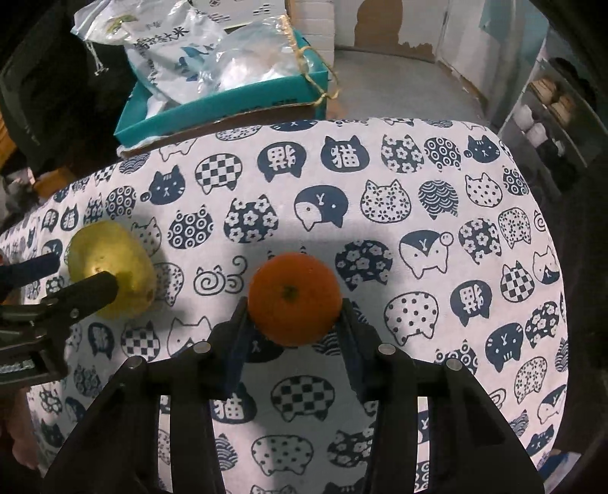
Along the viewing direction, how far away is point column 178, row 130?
0.298 m
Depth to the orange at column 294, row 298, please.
0.090 m
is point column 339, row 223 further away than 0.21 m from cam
nope
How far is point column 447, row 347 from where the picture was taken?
0.128 m
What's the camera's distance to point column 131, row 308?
0.127 m
